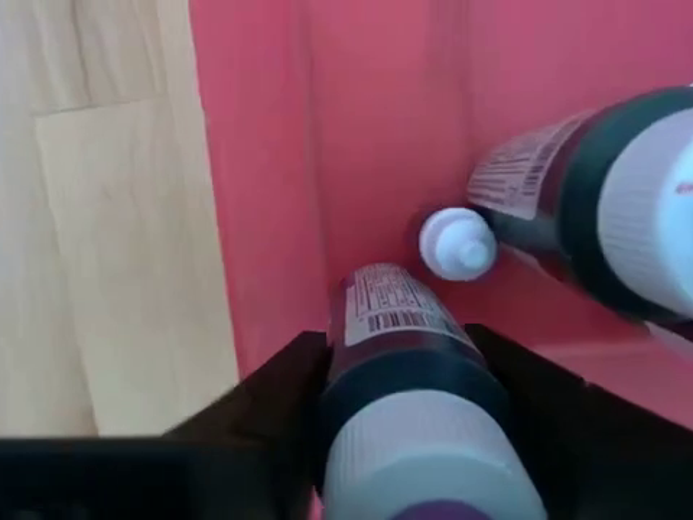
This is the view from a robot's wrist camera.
is the camera less than 0.3 metres away from the surface at (x=273, y=327)
Answer: Yes
Depth of the surface at (x=474, y=421) from the viewer? Answer in m. Reply in plain English.
Answer: About 0.063 metres.
How far from the camera would you say the surface at (x=7, y=428) is? Answer in m. Reply in plain English.
Answer: Estimated at 0.164 metres.
What's the distance from my viewpoint to the surface at (x=233, y=480)? Answer in m. Reply in plain English.
Answer: Its depth is about 0.042 metres.
Work out how far the surface at (x=33, y=383) is from the camera's viewpoint. Answer in m. Reply in plain English.
Answer: Looks like 0.161 metres.
What's the camera's distance to the surface at (x=32, y=208)? Answer in m. Reply in plain English.
Answer: Around 0.153 metres.
